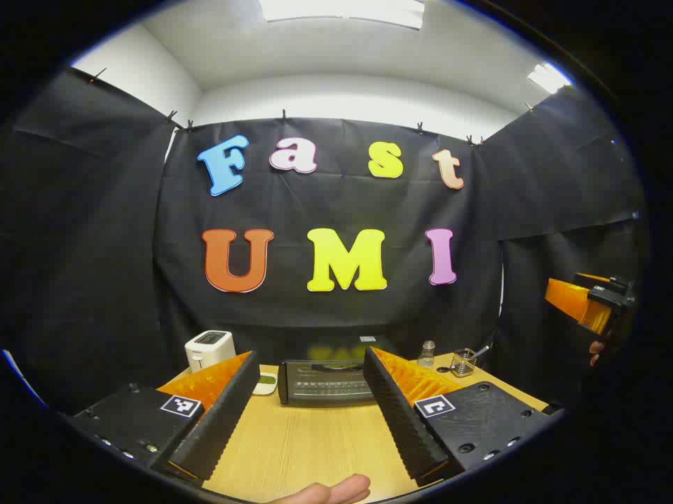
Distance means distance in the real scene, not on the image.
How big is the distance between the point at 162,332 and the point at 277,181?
3.012ft

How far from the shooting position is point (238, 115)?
3.043 feet

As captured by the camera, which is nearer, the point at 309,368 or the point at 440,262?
the point at 309,368

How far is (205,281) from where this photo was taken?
0.783m

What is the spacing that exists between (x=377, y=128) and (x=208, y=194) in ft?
3.023

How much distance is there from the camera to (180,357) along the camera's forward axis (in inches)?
28.29

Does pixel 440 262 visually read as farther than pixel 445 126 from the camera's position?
No

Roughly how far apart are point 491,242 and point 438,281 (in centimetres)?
40.8

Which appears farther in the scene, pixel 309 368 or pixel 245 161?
pixel 245 161

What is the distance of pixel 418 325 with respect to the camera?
897mm

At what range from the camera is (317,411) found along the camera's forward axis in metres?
0.457

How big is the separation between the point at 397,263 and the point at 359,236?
0.208 m

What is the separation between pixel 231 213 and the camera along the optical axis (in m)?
0.848

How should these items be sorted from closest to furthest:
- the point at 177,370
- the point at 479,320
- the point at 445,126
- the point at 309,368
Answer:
the point at 309,368
the point at 177,370
the point at 479,320
the point at 445,126

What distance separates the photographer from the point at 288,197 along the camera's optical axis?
897 mm

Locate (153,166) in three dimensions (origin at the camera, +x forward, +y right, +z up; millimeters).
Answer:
(656, -773, 431)

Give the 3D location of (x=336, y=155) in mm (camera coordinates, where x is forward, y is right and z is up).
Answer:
(956, 8, 513)

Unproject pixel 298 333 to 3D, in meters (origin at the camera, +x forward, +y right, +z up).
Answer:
(0.819, -0.145, -0.365)

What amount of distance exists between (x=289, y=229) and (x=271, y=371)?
63.5cm

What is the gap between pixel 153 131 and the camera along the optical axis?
59.9 centimetres

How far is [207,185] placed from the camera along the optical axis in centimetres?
84.0

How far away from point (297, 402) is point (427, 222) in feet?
3.075

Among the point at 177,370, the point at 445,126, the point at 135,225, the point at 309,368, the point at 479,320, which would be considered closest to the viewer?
the point at 309,368
